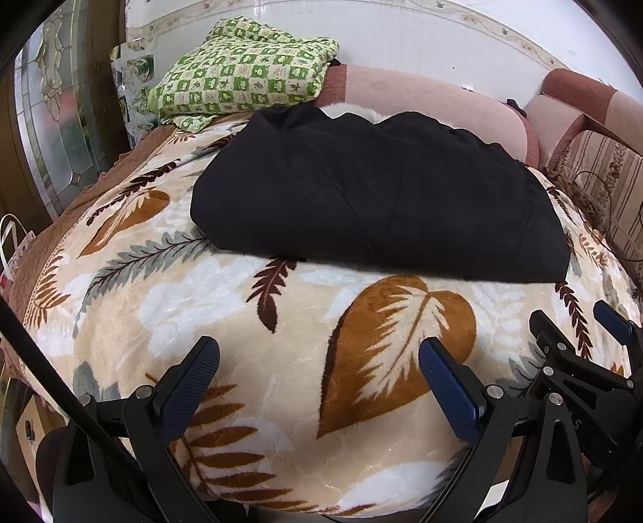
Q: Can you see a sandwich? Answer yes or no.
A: No
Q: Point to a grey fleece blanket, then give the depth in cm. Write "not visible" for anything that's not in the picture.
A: not visible
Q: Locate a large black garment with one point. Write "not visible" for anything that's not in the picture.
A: 374,201
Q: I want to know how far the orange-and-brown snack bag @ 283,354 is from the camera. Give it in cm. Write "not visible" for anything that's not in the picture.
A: not visible
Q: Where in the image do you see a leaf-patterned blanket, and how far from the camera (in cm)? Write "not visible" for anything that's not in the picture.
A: 281,342, 17.6 cm
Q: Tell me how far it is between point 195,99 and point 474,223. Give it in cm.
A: 70.7 cm or so.
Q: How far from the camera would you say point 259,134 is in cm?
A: It's 22.8 cm away.
